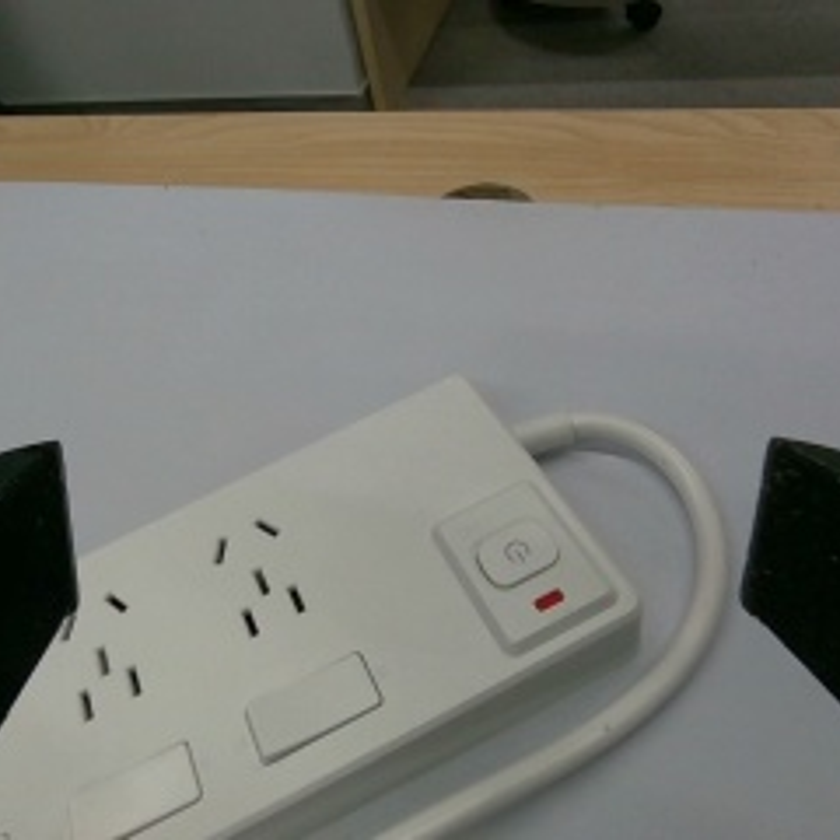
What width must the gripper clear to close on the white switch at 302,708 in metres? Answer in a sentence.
The real width of the white switch at 302,708 is roughly 0.013 m.
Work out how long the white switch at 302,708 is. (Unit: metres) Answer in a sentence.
At its longest, the white switch at 302,708 measures roughly 0.028 m.
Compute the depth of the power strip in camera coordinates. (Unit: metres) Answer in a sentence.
The distance from the camera to the power strip comes out to 0.182 m.
